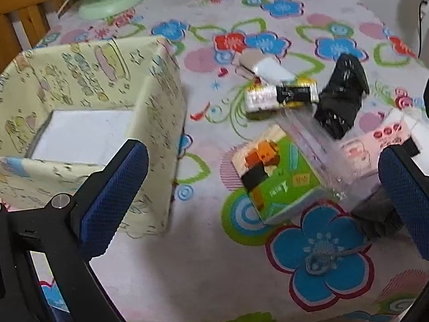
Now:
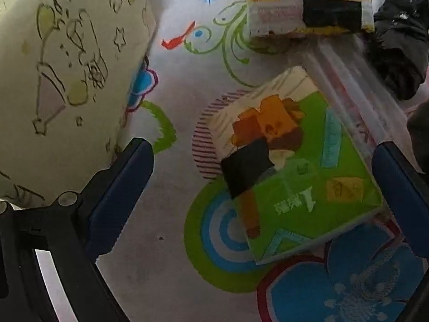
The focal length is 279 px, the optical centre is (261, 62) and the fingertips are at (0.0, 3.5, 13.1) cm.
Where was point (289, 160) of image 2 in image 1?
[274, 170]
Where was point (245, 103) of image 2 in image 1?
[250, 146]
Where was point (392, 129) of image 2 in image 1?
[330, 153]
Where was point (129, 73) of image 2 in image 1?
[177, 137]
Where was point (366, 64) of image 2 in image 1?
[316, 119]
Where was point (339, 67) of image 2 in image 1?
[298, 125]
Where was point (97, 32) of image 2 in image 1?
[166, 118]
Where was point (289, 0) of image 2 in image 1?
[268, 89]
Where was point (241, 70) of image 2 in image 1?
[243, 131]
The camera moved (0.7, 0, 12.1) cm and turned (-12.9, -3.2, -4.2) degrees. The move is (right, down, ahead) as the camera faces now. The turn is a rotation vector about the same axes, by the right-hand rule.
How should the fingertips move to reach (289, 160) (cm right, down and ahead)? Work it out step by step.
Same point in image 1: (274, 170)
Lens distortion: too large to triangulate
Estimated depth ~ 10.2 cm
Right of the camera = (x - centre x) * depth / focal length = (289 - 261) * 10.2 / 279 = 1.0 cm
Down from the camera = (y - centre y) * depth / focal length = (160 - 62) * 10.2 / 279 = 3.6 cm
From the fingertips = (right, down, depth) - fingertips = (1.0, 3.6, 10.2) - (0.0, 3.5, 13.1) = (1.0, 0.1, -2.9) cm
Would the fingertips close on that exact spot? maybe
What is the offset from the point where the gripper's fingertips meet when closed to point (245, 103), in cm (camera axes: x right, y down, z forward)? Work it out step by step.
Same point in image 1: (250, 146)
Lens distortion: too large to triangulate
Estimated depth ~ 12.4 cm
Right of the camera = (x - centre x) * depth / focal length = (245 - 261) * 12.4 / 279 = -0.7 cm
Down from the camera = (y - centre y) * depth / focal length = (103 - 62) * 12.4 / 279 = 1.8 cm
From the fingertips = (right, down, depth) - fingertips = (-0.7, 1.8, 12.4) - (0.0, 3.5, 13.1) = (-0.7, -1.7, -0.7) cm
Would the fingertips close on that exact spot? maybe
